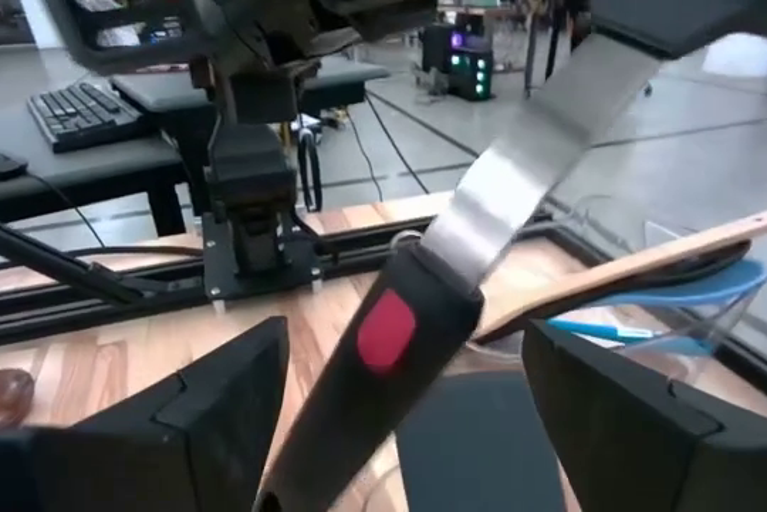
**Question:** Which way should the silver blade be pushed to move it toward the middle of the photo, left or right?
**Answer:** Left.

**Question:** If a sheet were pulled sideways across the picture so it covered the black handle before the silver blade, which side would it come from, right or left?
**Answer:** Left.

